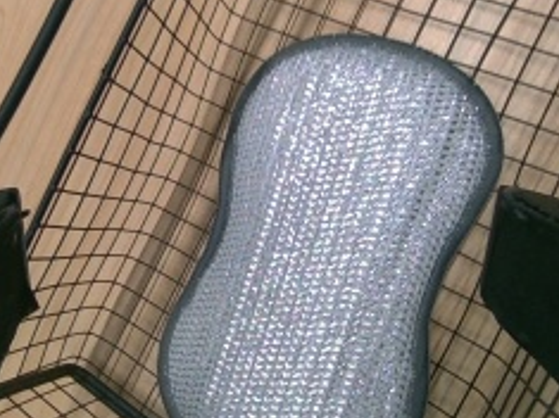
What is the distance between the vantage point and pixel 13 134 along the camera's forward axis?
256 mm

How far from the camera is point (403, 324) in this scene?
7.35 inches

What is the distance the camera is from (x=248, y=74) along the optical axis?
0.742 feet

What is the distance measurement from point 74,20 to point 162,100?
0.236 feet

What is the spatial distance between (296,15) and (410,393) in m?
0.155

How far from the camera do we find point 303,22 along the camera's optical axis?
22.2 centimetres

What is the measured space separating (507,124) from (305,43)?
0.079 metres

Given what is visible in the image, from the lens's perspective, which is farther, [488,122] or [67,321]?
[67,321]

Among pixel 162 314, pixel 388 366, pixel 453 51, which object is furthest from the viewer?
pixel 162 314

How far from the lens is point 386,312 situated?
187 mm

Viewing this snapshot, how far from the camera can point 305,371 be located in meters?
0.190

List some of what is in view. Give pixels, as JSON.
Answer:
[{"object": "mesh", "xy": [170, 134]}]

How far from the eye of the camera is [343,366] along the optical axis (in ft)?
0.616

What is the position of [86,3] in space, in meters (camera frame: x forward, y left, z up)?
(0.249, 0.099, 0.106)

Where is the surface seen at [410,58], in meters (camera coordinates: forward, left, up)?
(0.189, -0.045, 0.054)

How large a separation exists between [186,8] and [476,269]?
164mm

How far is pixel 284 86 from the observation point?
0.200 metres

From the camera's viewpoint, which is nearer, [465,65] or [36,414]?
[465,65]
